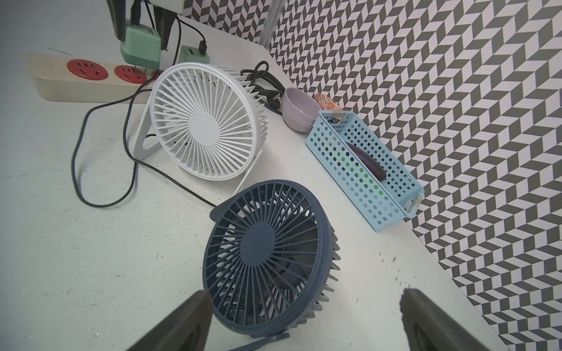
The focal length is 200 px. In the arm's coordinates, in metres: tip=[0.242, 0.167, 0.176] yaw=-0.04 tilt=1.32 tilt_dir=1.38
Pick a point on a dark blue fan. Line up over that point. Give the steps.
Dark blue fan: pixel (268, 252)
Where the gripper would land: (244, 330)
Offset right in the picture ≈ 0.006 m
Offset up in the picture ≈ 0.051 m
Picture right, in the arm's axes = (cos(yaw), sin(yaw)) = (cos(-0.04), sin(-0.04)) = (0.999, -0.040)
Picture up, in the arm's axes = (-sin(yaw), cos(yaw)) = (0.040, 0.999)
Move = offset right · picture right + offset up · picture up = 0.006 · (0.999, -0.040) + 0.051 · (0.040, 0.999) = (0.008, 0.051) m
Target = tip + move = (0.242, 0.167) + (0.008, 0.051) = (0.250, 0.218) m
Distance to move = √(0.008² + 0.051²) = 0.052 m
Lined up before the move (within 0.02 m)? 0.052 ≥ 0.02, so no
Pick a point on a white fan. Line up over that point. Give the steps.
White fan: pixel (203, 121)
Where the gripper would land: (244, 330)
Offset right in the picture ≈ -0.092 m
Offset up in the picture ≈ 0.178 m
Picture right, in the arm's axes = (cos(yaw), sin(yaw)) = (cos(-0.04), sin(-0.04)) = (0.999, -0.040)
Picture up, in the arm's axes = (-sin(yaw), cos(yaw)) = (0.040, 0.999)
Move = offset right · picture right + offset up · picture up = -0.092 · (0.999, -0.040) + 0.178 · (0.040, 0.999) = (-0.085, 0.182) m
Target = tip + move = (0.242, 0.167) + (-0.085, 0.182) = (0.157, 0.349) m
Distance to move = √((-0.085)² + 0.182²) = 0.201 m
Lined up before the move (within 0.02 m)? 0.201 ≥ 0.02, so no
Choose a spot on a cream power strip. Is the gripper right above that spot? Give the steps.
Cream power strip: pixel (76, 88)
Where the gripper would land: (244, 330)
Offset right in the picture ≈ -0.253 m
Offset up in the picture ≈ 0.226 m
Picture right, in the arm's axes = (cos(yaw), sin(yaw)) = (cos(-0.04), sin(-0.04)) = (0.999, -0.040)
Picture up, in the arm's axes = (-sin(yaw), cos(yaw)) = (0.040, 0.999)
Move = offset right · picture right + offset up · picture up = -0.253 · (0.999, -0.040) + 0.226 · (0.040, 0.999) = (-0.244, 0.236) m
Target = tip + move = (0.242, 0.167) + (-0.244, 0.236) = (-0.002, 0.403) m
Distance to move = √((-0.244)² + 0.236²) = 0.339 m
Lined up (within 0.02 m)? 0.339 ≥ 0.02, so no
